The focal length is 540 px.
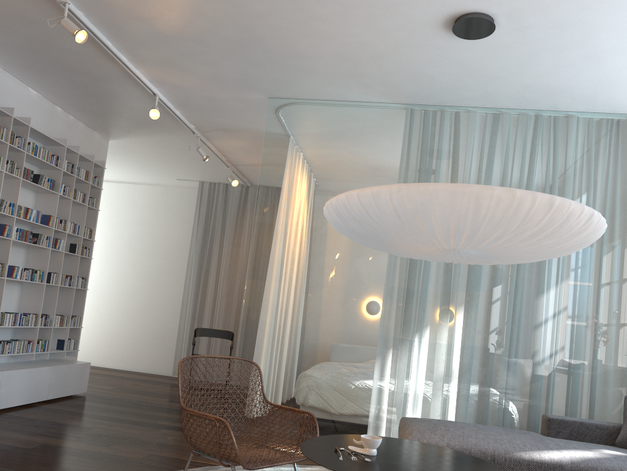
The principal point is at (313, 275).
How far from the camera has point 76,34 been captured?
3.23m

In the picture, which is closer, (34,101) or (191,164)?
(34,101)

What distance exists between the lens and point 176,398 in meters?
5.96

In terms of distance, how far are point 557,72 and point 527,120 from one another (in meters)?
0.61

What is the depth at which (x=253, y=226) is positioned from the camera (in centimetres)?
437

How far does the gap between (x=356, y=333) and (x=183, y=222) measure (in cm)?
460

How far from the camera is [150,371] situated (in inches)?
308

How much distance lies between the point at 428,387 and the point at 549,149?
2006mm

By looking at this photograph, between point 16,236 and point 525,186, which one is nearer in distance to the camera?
point 525,186

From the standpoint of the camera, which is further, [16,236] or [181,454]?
[16,236]

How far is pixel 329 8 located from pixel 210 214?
4743mm

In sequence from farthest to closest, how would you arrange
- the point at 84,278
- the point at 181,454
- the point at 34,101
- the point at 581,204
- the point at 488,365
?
1. the point at 84,278
2. the point at 34,101
3. the point at 488,365
4. the point at 181,454
5. the point at 581,204

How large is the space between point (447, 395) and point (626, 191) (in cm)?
199

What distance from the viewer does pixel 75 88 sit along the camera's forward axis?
4739 millimetres

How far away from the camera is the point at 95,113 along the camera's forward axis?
5.33 metres

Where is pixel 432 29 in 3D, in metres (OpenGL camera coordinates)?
(0.70, 1.46, -3.20)

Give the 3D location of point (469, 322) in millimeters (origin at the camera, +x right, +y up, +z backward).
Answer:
(1168, -343, -4044)

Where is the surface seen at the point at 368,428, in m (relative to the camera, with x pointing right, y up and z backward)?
(0.42, -1.15, -4.08)

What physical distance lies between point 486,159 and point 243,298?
4.11m

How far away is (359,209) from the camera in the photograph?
2602 millimetres

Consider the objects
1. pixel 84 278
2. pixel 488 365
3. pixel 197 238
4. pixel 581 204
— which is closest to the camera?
pixel 581 204

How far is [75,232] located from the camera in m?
5.37

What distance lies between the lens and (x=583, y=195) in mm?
4013
